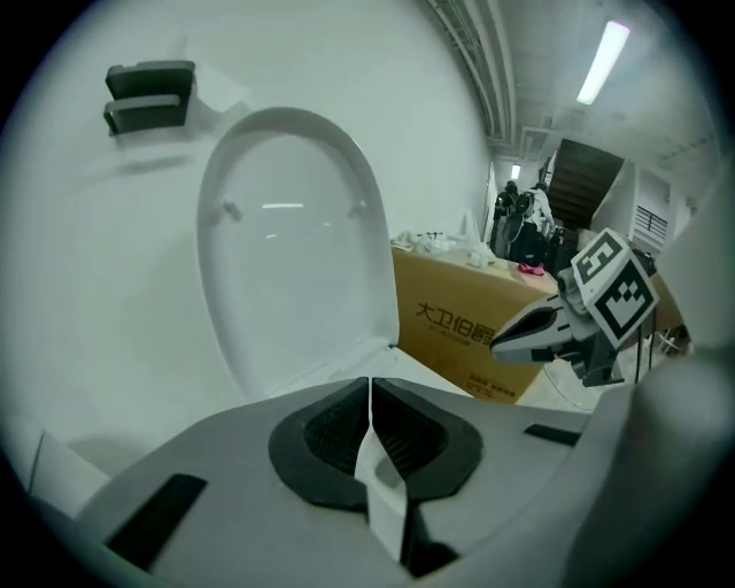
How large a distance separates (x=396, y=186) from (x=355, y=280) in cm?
60.7

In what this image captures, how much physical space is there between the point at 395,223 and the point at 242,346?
2.627 feet

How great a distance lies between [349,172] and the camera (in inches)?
12.89

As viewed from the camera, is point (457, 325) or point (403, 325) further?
point (403, 325)

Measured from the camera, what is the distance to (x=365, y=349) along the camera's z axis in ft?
1.395

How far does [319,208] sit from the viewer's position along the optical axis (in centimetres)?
30.2

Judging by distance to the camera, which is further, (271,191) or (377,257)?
(377,257)

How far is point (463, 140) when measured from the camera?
123.7 centimetres

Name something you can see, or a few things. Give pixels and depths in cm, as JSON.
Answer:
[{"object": "lid", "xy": [292, 253], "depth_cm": 28.0}]

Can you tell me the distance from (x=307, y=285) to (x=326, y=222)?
128mm

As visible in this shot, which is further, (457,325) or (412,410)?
(457,325)

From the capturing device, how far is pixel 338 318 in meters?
0.375

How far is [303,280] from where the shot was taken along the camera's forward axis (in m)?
0.305

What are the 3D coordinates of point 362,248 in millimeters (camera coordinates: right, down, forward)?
(-15, -99, 387)

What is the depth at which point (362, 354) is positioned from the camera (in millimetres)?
412

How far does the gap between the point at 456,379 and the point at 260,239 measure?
0.919 m

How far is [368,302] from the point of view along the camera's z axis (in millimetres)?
428

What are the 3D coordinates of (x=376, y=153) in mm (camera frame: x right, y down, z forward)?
(28, -548, 577)
